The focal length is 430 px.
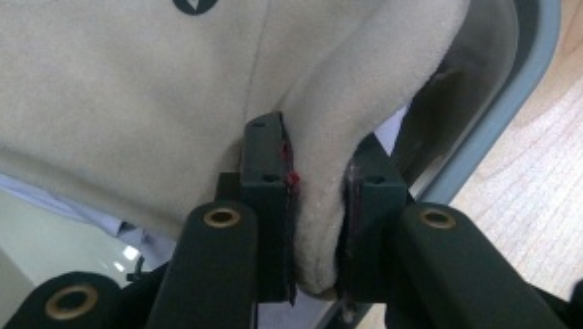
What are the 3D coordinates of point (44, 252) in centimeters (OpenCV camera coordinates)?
(-11.1, 4.0, 18.8)

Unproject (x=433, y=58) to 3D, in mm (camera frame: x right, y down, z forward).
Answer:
(28, -21, 87)

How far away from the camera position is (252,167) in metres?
0.08

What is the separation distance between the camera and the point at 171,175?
0.305 ft

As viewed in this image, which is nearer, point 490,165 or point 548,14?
point 548,14

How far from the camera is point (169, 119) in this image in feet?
0.31

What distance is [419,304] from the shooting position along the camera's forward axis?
64 mm

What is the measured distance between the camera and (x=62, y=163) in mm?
88

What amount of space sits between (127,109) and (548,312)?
0.271ft

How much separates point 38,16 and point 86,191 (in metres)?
0.04

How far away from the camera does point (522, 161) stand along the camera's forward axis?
0.18 meters

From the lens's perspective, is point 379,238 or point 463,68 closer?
point 379,238

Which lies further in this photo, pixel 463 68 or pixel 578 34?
pixel 578 34

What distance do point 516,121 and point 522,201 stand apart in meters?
0.03

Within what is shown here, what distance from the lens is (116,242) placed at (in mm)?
187

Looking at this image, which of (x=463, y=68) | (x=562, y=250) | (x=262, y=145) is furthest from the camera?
(x=562, y=250)

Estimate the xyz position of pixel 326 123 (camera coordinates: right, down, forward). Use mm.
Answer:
(7, -8, 85)

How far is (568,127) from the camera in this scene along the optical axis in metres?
0.18

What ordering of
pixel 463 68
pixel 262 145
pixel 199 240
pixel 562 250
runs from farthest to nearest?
pixel 562 250
pixel 463 68
pixel 262 145
pixel 199 240

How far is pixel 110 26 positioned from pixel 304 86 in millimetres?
47

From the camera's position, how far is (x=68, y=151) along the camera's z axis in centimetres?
8.8

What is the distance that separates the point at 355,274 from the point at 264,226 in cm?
1.9

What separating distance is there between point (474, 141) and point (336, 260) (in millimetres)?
41
